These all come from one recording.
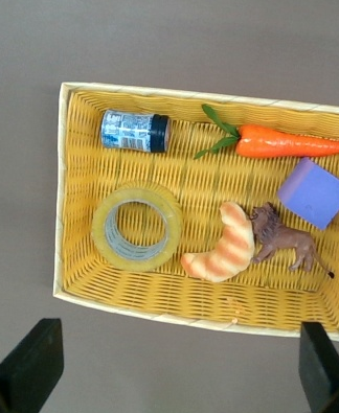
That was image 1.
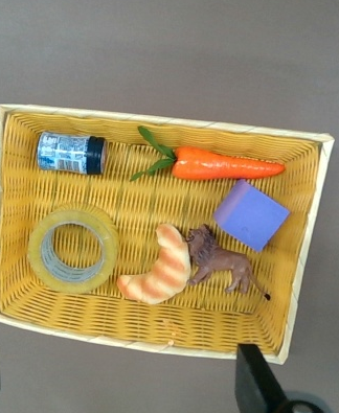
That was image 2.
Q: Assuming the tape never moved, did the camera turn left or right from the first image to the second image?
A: right
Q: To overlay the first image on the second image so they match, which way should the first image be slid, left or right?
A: left
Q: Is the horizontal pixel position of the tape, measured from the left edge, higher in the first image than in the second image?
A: yes
